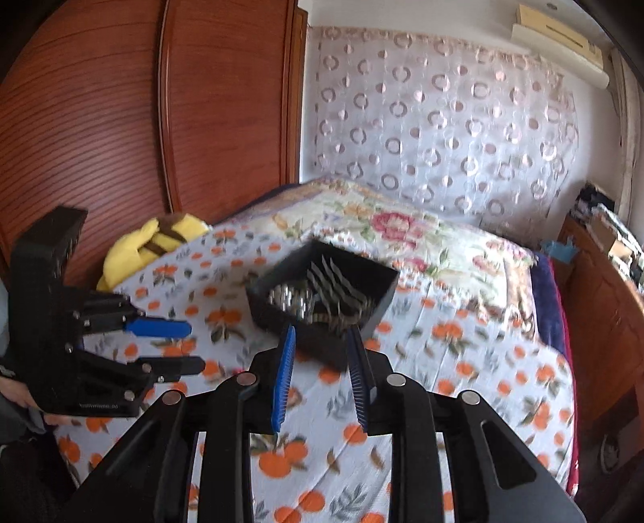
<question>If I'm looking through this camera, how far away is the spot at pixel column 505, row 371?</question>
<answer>222 millimetres</answer>
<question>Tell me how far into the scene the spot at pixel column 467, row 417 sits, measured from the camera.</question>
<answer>55 millimetres</answer>
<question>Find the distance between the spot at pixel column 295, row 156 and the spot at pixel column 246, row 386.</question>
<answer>2379 millimetres</answer>
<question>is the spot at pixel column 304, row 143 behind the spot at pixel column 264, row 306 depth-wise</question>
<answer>Yes</answer>
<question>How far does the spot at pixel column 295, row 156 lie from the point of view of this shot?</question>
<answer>2157 millimetres</answer>
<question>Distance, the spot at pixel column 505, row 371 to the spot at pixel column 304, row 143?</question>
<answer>2388 millimetres</answer>
